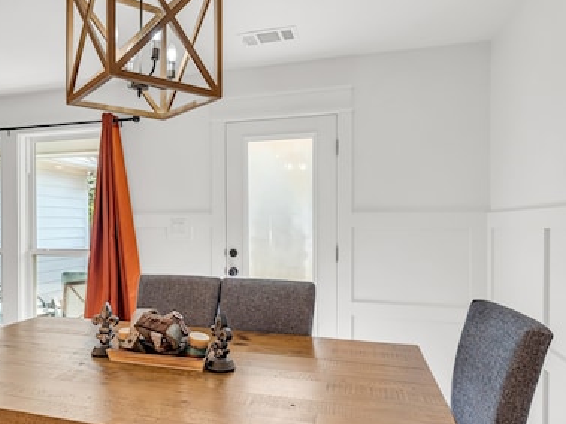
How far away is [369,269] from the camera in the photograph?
323cm

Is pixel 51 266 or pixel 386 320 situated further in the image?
pixel 51 266

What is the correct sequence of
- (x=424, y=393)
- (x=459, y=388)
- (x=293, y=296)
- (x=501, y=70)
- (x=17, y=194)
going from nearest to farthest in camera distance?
(x=424, y=393), (x=459, y=388), (x=293, y=296), (x=501, y=70), (x=17, y=194)

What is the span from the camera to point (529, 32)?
8.52 ft

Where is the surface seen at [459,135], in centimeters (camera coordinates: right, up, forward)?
(110, 48, 319)

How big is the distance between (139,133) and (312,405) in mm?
2894

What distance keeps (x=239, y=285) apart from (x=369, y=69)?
1889 mm

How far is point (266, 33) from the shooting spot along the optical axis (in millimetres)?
2884

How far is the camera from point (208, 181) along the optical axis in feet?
11.4

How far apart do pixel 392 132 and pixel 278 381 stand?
2.25m

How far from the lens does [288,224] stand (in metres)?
3.35

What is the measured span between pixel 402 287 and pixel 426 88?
131 cm

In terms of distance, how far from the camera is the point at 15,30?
2.64 metres

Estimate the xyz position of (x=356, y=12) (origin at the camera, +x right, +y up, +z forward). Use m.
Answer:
(0.38, 1.08, 2.70)

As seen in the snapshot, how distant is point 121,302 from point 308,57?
7.35 feet

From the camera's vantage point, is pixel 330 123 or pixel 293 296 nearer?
pixel 293 296

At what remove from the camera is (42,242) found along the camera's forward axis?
154 inches

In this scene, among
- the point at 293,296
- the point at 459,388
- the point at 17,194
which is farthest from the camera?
the point at 17,194

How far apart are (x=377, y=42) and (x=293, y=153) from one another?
34.1 inches

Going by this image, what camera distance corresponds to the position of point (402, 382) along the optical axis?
1.45 m

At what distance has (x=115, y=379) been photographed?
135cm

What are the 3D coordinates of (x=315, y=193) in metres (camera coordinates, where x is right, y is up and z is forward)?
(0.21, 0.12, 3.32)
